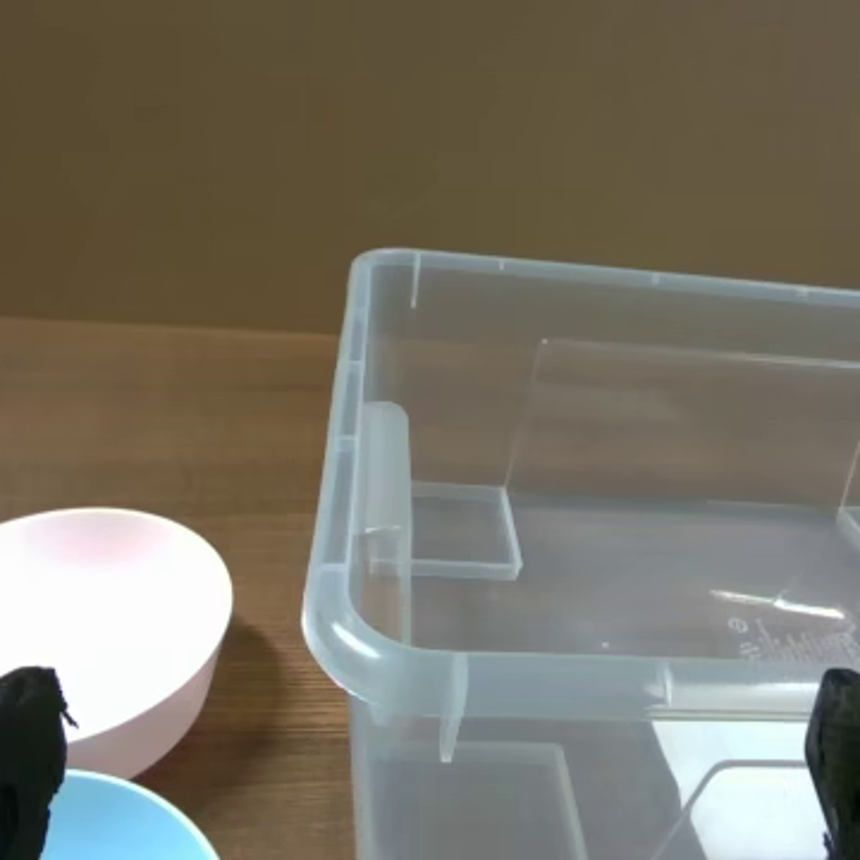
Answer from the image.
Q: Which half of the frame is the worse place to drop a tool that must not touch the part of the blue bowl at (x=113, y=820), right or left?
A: left
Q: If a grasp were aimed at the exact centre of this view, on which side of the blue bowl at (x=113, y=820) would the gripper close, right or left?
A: right
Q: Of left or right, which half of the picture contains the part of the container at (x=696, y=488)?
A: right
